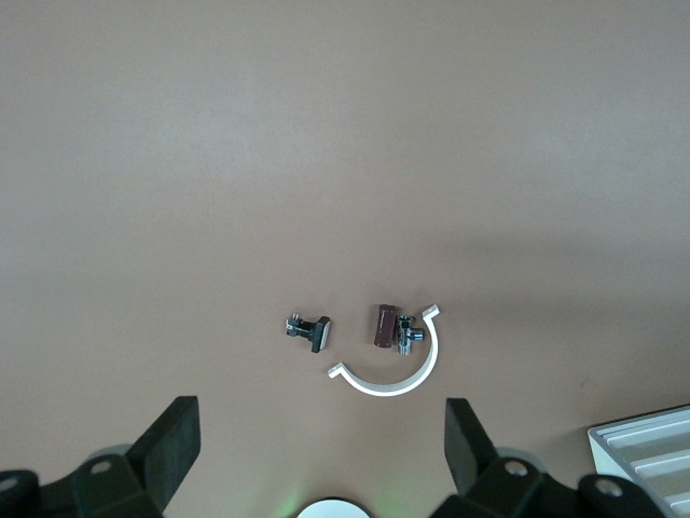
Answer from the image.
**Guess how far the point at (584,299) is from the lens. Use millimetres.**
633

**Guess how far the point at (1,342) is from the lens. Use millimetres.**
690

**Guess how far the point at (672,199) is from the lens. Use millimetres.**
599

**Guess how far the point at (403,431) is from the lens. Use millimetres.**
688

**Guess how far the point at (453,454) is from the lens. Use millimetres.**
135

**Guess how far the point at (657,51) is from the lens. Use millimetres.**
563

